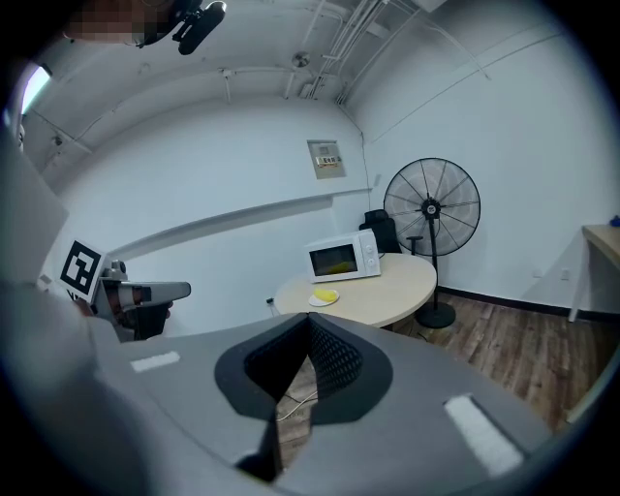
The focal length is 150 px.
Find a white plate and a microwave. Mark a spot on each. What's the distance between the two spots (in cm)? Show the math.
White plate: pixel (313, 300), depth: about 69.5 cm
Microwave: pixel (350, 256), depth: about 81.3 cm
Difference in the image plane: about 29.9 cm
Depth difference = 81.3 - 69.5 = 11.8 cm
Total distance = sqrt(difference in the image plane^2 + depth difference^2) = sqrt(29.9^2 + 11.8^2) = 32.1 cm
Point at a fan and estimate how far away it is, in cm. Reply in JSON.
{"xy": [431, 201], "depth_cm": 94.1}
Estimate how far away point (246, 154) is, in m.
1.406
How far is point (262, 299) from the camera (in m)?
1.609
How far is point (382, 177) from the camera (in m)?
1.788
